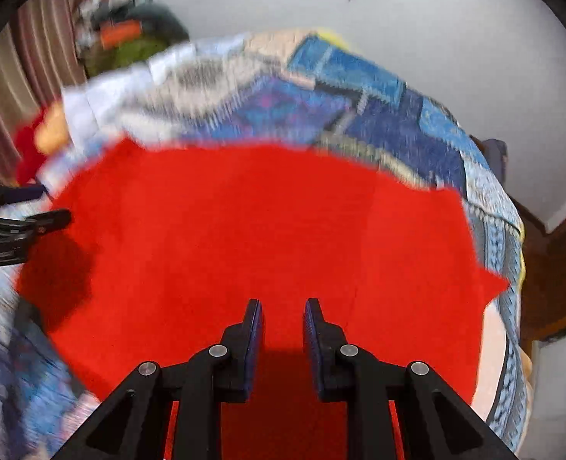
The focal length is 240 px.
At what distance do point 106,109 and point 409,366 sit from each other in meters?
0.627

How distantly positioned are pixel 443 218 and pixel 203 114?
14.78 inches

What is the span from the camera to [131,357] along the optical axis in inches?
4.87

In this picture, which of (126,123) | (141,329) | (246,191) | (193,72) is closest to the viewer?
(141,329)

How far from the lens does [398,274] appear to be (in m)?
0.159

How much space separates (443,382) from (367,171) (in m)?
0.185

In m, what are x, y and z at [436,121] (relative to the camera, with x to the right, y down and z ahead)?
(0.324, -0.237, 0.388)

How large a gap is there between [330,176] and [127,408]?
208mm

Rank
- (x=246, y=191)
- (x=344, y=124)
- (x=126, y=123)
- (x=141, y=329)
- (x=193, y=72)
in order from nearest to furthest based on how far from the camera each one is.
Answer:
(x=141, y=329), (x=246, y=191), (x=344, y=124), (x=126, y=123), (x=193, y=72)

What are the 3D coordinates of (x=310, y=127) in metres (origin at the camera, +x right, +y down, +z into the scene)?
(0.034, -0.128, 0.276)

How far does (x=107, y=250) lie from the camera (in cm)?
17.1

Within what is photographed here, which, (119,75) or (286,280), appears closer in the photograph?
(286,280)

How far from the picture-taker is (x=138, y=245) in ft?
0.583

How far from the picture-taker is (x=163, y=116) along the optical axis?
1.141 ft

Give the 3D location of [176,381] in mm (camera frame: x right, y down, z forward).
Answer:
(-36, 51, 62)

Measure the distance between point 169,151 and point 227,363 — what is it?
270 millimetres

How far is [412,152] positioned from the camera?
281 mm

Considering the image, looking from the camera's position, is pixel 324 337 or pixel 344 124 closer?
pixel 324 337

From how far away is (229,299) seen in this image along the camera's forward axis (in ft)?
0.499

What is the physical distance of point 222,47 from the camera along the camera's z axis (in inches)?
17.86

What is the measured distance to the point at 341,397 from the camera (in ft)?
0.205

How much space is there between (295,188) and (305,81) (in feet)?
1.173

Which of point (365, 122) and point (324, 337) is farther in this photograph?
point (365, 122)
